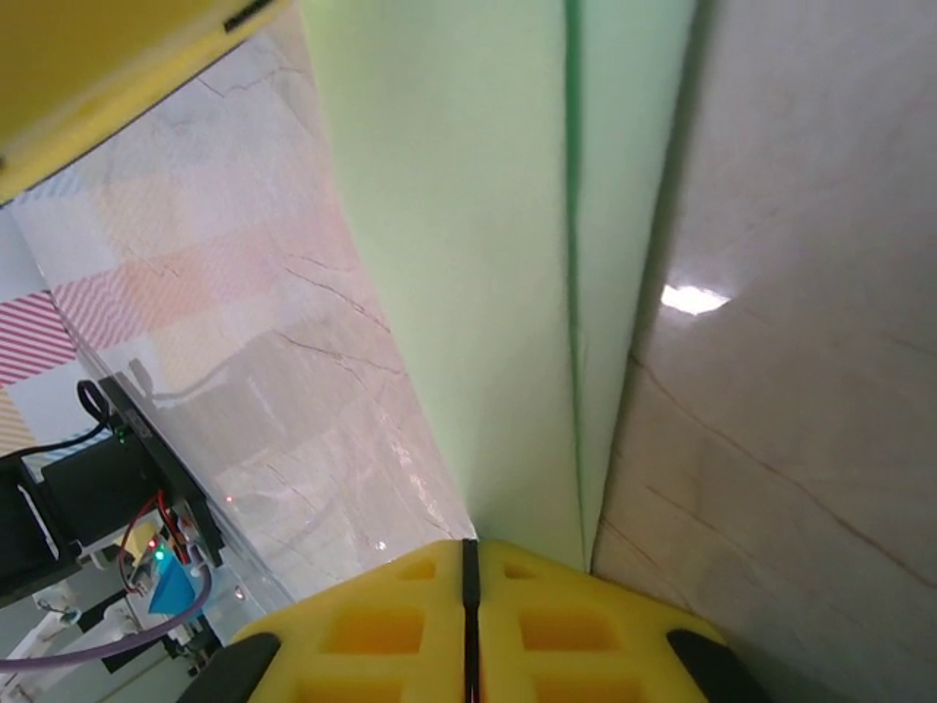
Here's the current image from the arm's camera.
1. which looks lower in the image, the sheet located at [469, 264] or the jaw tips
the jaw tips
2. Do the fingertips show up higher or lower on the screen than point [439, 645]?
higher
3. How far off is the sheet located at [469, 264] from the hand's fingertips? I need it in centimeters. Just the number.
5.1
